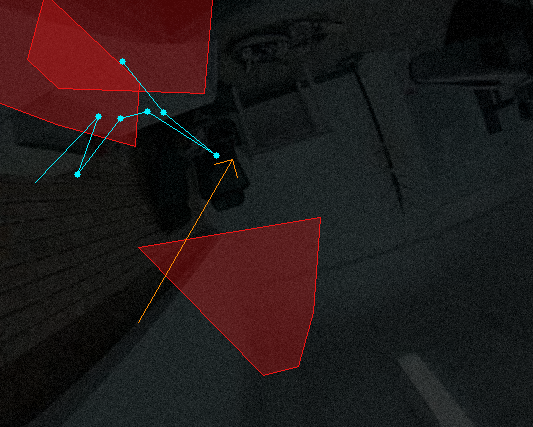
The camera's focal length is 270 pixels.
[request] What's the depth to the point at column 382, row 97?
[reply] approx. 3.18 meters
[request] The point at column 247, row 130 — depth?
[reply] approx. 2.72 meters
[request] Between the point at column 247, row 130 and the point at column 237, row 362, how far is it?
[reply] approx. 2.14 meters
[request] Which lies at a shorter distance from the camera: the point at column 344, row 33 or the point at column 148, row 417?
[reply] the point at column 148, row 417
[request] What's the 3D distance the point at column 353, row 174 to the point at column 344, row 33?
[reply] approx. 1.51 meters
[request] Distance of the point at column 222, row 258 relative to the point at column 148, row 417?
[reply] approx. 1.88 meters
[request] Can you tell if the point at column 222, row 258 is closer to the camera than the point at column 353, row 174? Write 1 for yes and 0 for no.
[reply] 1
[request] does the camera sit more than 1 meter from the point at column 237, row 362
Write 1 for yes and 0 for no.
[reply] 1
